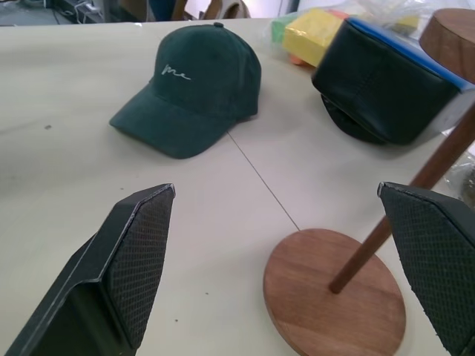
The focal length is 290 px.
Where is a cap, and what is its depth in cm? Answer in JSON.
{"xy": [194, 87], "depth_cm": 41.6}
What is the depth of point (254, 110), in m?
0.49
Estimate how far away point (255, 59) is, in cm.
48.3
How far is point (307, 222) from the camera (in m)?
0.36
